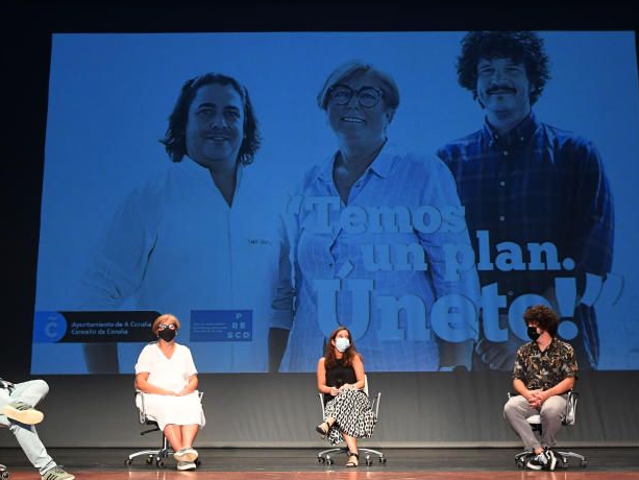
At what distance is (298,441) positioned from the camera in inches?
252

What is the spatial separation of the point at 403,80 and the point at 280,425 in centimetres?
304

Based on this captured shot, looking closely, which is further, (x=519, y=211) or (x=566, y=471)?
(x=519, y=211)

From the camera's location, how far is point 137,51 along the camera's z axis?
699 cm

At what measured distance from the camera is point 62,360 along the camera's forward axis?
6.57m

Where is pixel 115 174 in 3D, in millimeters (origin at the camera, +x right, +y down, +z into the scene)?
(-1711, -546, 6823)

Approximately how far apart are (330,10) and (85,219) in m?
2.75

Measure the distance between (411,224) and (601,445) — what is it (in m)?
2.32

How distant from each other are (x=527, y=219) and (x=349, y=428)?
7.79 feet

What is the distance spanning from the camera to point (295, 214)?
663 cm

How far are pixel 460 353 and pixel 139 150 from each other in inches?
124

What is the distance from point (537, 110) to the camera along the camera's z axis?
6.67 meters

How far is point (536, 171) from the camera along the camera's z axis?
657 cm

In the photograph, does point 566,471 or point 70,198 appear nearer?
point 566,471

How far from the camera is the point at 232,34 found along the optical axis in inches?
274

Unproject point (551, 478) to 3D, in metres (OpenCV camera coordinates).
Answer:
(1.24, 1.28, 4.21)

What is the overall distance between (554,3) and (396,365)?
3.40 m

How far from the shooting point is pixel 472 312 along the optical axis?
638 cm

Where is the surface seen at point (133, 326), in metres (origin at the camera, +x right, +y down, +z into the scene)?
(-1.50, 0.70, 6.55)

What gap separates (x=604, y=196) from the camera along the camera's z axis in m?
6.53
